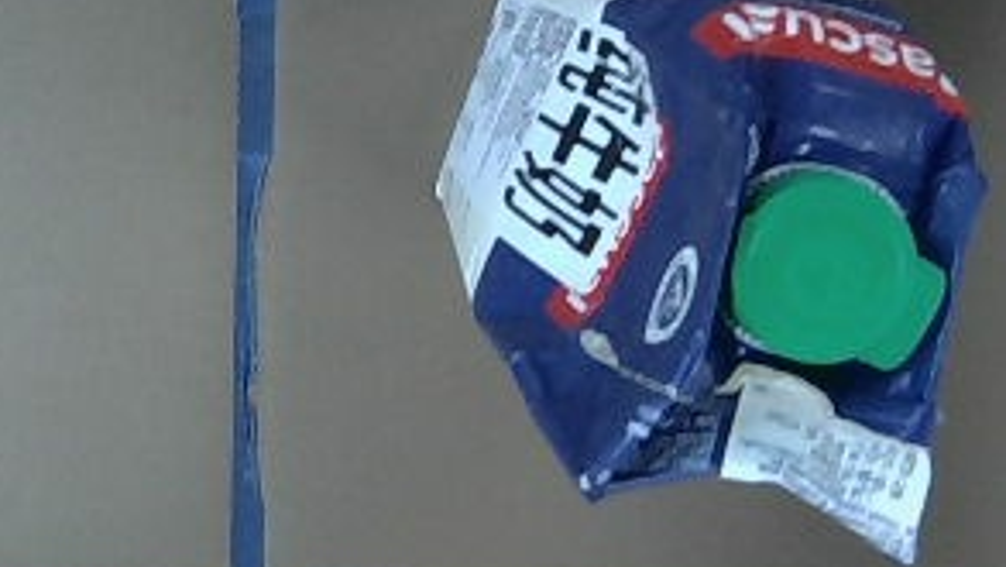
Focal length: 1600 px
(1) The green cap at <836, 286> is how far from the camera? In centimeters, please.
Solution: 26.0
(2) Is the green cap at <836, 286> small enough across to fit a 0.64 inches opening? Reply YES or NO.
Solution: NO
